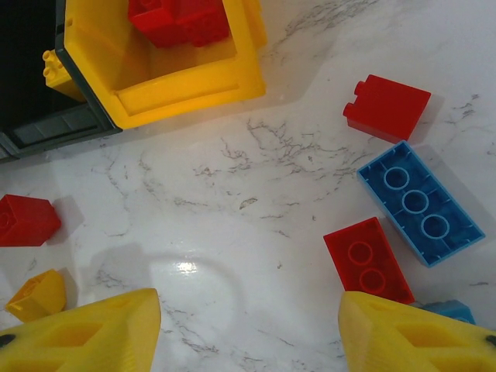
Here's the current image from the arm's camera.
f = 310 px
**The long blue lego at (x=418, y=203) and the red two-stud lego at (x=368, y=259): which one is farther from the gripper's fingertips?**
long blue lego

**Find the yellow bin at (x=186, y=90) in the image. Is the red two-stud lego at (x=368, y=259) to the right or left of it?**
right

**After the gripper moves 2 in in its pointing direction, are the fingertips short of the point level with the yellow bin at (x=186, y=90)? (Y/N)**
Y

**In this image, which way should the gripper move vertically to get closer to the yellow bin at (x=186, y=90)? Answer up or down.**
up

